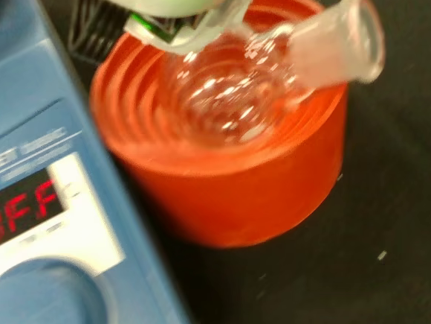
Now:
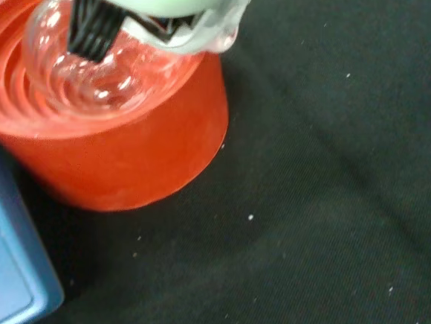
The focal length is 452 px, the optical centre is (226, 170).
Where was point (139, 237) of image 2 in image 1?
[263, 276]
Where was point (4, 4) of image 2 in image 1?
[123, 35]
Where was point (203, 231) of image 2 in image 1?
[331, 269]
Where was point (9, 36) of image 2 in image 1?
[129, 68]
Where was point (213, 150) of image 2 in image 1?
[332, 183]
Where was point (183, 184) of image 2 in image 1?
[303, 218]
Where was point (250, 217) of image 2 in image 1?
[381, 256]
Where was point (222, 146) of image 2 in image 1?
[338, 178]
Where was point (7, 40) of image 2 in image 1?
[128, 72]
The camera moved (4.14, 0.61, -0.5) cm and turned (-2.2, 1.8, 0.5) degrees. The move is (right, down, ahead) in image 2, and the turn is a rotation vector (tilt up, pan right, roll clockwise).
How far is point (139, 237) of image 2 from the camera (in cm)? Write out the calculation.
In image 1: (263, 276)
Lens distortion: small
Without the rotation = (263, 276) rotated by (2.2, -1.8, -0.5) degrees = (249, 257)
Shift in x = 249 - 139 = 110 px
Pixels from centre = 249 - 226 = 23 px
Depth = (focal length * move right - pixels from centre * move ahead) / shift = (452 * 4.14 - 23 * (-0.5)) / 110 = (1871.28 - (-11.5)) / 110 = 1882.78 / 110 = 17.1 cm
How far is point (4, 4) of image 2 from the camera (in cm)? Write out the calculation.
In image 1: (123, 35)
Lens distortion: small
Without the rotation = (123, 35) rotated by (2.2, -1.8, -0.5) degrees = (105, 16)
Shift in x = 105 - 4 = 101 px
Pixels from centre = 105 - 226 = -121 px
Depth = (focal length * move right - pixels from centre * move ahead) / shift = (452 * 4.14 - (-121) * (-0.5)) / 101 = (1871.28 - 60.5) / 101 = 1810.78 / 101 = 17.9 cm
